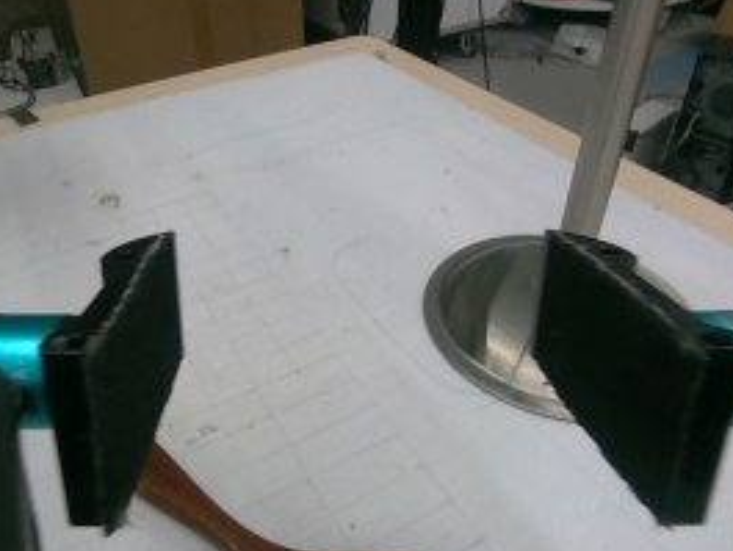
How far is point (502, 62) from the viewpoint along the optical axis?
2.47m

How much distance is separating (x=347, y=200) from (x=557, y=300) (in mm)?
350

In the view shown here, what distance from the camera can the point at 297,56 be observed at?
717mm

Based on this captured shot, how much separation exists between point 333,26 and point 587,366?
2355 mm

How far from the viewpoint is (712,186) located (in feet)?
5.28

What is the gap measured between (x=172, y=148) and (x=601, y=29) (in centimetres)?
260.1

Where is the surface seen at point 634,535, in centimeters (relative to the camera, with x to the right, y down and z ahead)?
(10.6, 10.4, 25.7)

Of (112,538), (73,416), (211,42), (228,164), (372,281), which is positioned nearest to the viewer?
(73,416)

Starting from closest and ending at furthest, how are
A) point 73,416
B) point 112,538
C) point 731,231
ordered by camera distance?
1. point 73,416
2. point 112,538
3. point 731,231

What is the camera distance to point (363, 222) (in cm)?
42.5

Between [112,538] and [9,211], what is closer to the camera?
[112,538]

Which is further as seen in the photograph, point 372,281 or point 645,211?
point 645,211

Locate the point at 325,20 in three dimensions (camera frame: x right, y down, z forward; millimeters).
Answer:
(-163, -983, 2276)

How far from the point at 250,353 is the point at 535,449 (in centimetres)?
15.0

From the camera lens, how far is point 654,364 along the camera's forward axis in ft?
0.26

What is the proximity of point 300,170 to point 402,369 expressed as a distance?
22.2cm

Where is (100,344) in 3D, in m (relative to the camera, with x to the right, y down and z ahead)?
(-0.031, 0.008, 0.067)

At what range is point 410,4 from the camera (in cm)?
141.0

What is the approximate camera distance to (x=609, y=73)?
26.3 cm

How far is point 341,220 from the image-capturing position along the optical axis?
427mm

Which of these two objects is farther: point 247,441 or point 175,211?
point 175,211

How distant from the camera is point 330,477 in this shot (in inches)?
10.67
